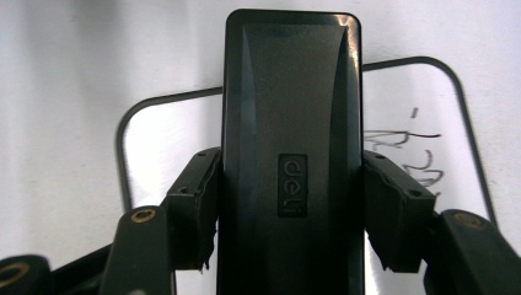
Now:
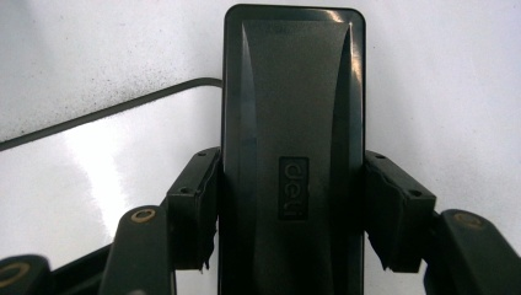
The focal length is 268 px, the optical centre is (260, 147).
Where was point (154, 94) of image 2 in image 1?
[378, 63]
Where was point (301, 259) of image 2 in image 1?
moved
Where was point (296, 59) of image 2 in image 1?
moved
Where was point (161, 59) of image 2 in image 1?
[384, 36]
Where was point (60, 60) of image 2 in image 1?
hidden
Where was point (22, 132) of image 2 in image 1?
hidden
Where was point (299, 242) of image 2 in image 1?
moved
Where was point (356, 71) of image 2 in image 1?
moved
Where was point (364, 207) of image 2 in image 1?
on the gripper
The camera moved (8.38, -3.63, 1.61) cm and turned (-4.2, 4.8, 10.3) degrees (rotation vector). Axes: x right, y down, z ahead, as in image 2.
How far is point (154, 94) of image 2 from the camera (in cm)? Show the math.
Same point in image 1: (378, 63)
Lens distortion: small
Corrected for the turn = (378, 63) rotated by (4.2, -4.8, -10.3) degrees = (337, 26)
Parallax in x = 337 - 154 = 183 px
Pixels from centre = 337 - 260 = 77 px
Depth = (focal length * move right - pixels from centre * move ahead) / parallax = (268 * 8.38 - 77 * 1.61) / 183 = (2245.84 - 123.97) / 183 = 2121.87 / 183 = 11.6 cm
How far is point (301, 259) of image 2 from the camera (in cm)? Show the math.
Same point in image 1: it moved, so can't triangulate
Depth ~ 7.8 cm
